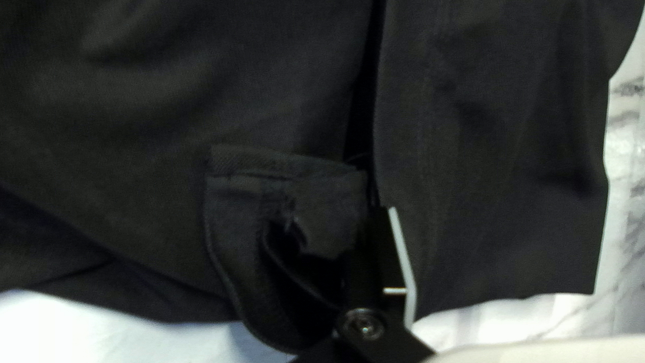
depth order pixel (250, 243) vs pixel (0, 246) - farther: pixel (250, 243)
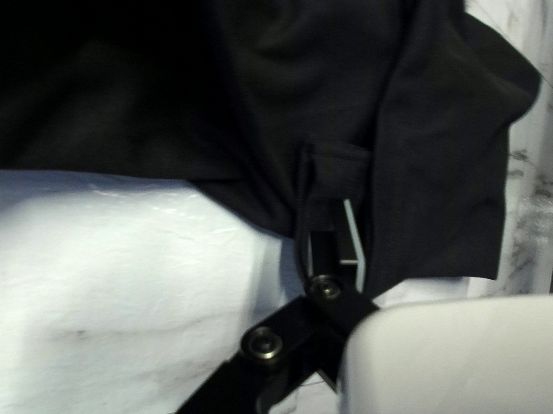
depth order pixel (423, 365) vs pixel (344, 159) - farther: pixel (344, 159)
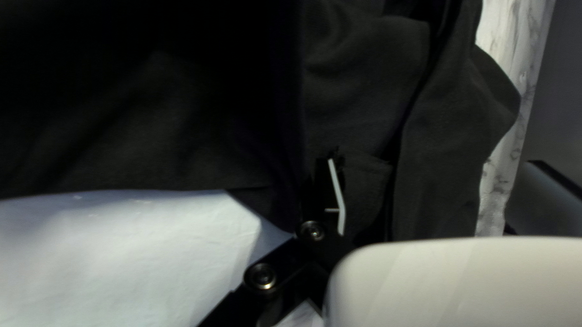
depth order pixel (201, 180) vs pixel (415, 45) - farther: pixel (415, 45)
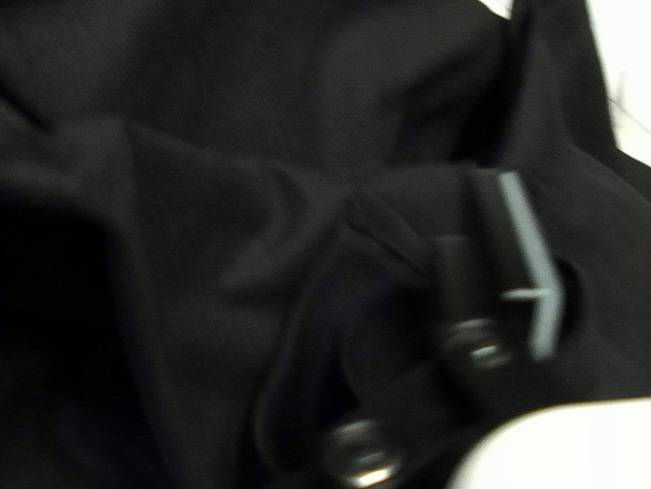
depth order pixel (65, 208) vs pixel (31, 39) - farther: pixel (31, 39)
